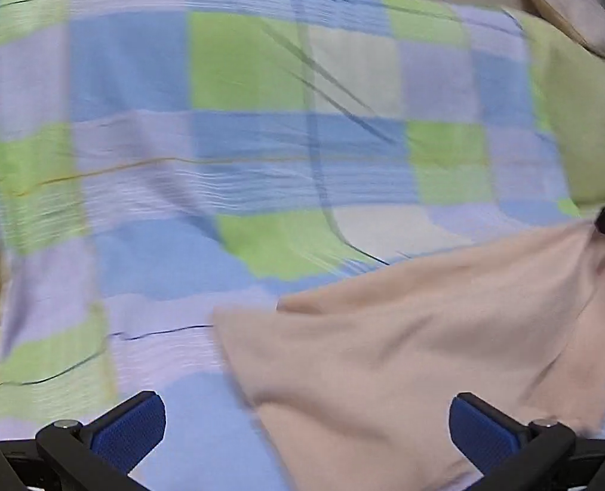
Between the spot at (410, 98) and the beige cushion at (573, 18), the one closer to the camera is the spot at (410, 98).
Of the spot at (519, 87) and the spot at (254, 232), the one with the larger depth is the spot at (519, 87).
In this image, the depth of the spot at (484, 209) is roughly 0.725 m.
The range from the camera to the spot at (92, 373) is 0.305 m.
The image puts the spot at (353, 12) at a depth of 0.633 m.
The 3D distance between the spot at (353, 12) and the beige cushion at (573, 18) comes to 0.834 m.
